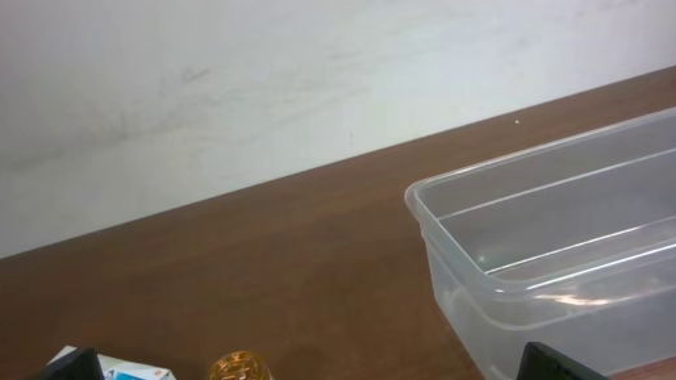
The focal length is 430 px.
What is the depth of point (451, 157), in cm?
56.6
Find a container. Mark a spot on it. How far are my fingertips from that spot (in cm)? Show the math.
Where the fingertips would meet: pixel (310, 368), depth ~ 9.5 cm
Container: pixel (578, 229), depth ~ 34.9 cm
Forward = object depth - fingertip depth = 34.9 - 9.5 = 25.4 cm
Right of the fingertips ~ 21.7 cm
Down from the fingertips ~ -2.3 cm
Straight-line distance = sqrt(forward**2 + right**2 + down**2) = sqrt(25.4**2 + 21.7**2 + (-2.3)**2) = 33.5 cm
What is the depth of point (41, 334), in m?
0.437
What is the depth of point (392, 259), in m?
0.412
